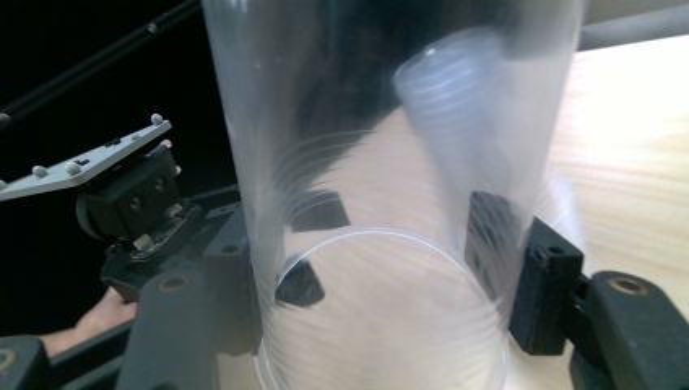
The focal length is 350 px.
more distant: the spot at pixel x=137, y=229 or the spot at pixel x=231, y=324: The spot at pixel x=137, y=229
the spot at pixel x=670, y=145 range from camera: 28 cm
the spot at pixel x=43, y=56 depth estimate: 91 cm
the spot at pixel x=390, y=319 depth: 7 cm
